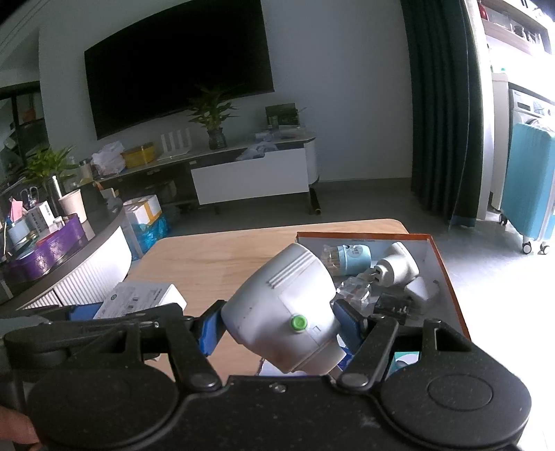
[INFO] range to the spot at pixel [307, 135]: 1.31 m
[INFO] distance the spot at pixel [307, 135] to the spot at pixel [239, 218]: 0.61 m
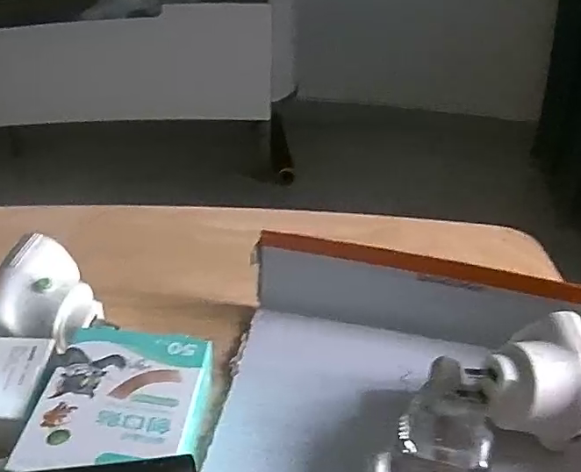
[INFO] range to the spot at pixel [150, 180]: 1.35 m
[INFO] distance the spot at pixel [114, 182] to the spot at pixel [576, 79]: 1.06 m
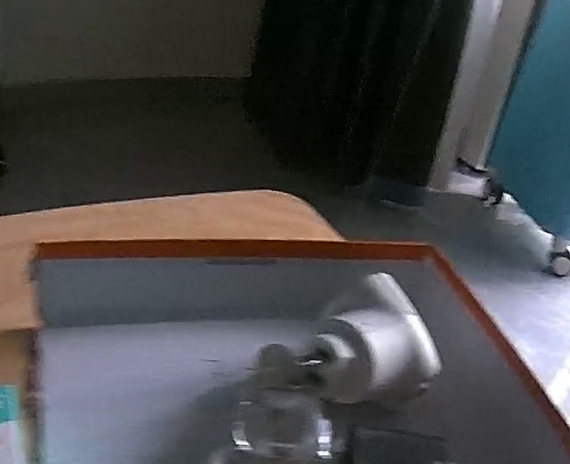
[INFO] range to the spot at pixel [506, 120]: 1.49 m
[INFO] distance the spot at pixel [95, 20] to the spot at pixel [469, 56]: 0.85 m
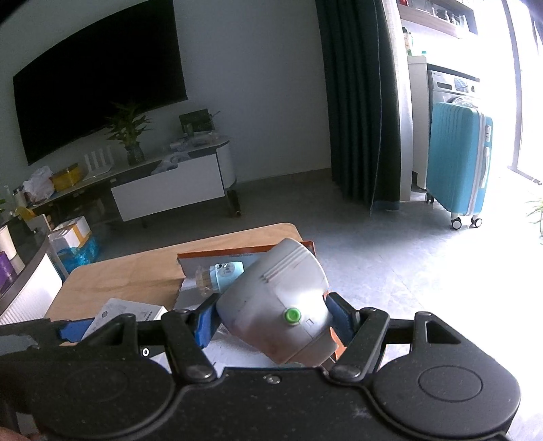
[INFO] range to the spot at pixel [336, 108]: 1.29 m
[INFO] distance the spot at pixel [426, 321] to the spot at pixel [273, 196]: 1.51 m
